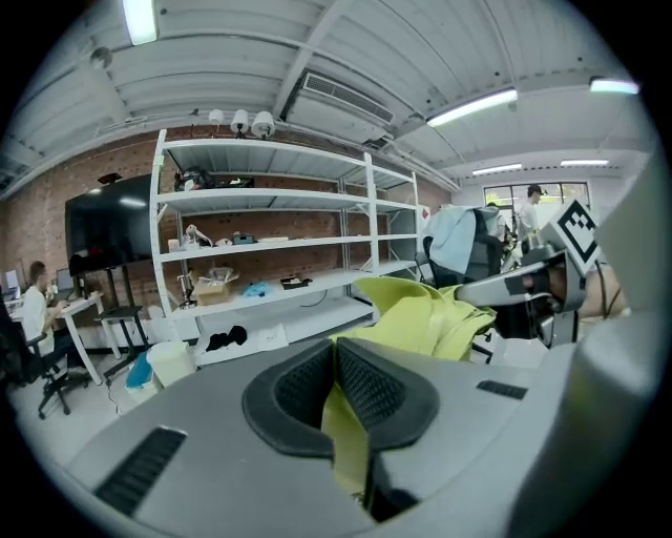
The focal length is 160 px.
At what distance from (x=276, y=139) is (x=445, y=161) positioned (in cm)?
379.1

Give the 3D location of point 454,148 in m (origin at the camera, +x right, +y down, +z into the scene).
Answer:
(2.504, -2.347, 2.339)

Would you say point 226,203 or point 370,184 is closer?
point 226,203

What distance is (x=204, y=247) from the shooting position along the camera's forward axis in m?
0.99

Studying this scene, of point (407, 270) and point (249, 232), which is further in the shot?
point (407, 270)

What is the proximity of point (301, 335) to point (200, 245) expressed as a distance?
113.4cm

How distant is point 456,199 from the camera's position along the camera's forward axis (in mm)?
4275

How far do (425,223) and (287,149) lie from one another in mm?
2300

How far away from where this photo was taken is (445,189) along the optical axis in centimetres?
416.4

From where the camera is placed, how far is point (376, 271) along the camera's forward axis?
1.77m

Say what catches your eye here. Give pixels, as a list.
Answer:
- cloth [344,441]

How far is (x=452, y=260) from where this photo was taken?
0.75 metres

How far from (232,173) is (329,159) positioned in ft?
3.45

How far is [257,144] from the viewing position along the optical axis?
100.9cm

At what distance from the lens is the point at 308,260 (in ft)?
6.65

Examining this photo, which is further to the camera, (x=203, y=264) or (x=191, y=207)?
(x=203, y=264)

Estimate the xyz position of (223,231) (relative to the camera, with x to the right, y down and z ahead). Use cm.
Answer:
(-117.0, -33.3, 148.6)

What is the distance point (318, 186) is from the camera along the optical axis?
1998 millimetres
